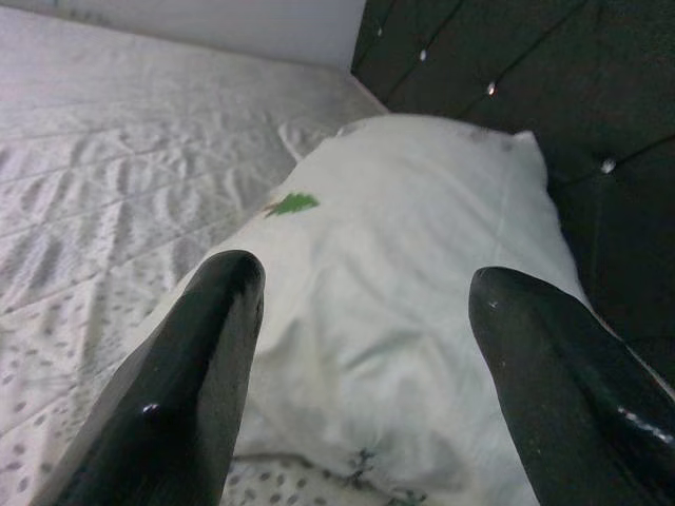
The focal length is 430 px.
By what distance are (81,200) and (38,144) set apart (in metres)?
0.159

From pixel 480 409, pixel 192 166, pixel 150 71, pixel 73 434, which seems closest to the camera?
pixel 480 409

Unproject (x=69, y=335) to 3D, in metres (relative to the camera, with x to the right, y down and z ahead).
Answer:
(-0.230, 0.070, 0.357)

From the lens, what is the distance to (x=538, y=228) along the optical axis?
1.271 ft

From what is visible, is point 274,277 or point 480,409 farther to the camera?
point 274,277

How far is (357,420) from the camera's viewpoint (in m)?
0.263

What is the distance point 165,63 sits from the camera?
3.329 ft

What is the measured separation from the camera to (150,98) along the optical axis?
0.818 metres

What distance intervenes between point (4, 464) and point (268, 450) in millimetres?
165

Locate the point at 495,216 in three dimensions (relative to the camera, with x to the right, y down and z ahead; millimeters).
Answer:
(130, -31, 365)

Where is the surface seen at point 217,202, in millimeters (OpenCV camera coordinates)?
(-170, -68, 582)

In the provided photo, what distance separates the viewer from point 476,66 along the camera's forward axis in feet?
2.641

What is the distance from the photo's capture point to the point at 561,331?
0.232 ft

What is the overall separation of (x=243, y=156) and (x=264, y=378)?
20.44 inches

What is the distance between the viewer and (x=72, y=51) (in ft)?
3.025

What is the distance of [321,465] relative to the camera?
29.8cm

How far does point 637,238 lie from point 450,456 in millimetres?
440

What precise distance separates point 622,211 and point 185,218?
556 millimetres

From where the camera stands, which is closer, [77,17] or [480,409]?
[480,409]

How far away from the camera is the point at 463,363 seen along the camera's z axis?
255mm

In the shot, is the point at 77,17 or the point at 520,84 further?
the point at 77,17

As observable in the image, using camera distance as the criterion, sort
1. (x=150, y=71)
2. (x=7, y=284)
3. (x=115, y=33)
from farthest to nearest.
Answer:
(x=115, y=33)
(x=150, y=71)
(x=7, y=284)

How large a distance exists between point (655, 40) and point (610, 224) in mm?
224
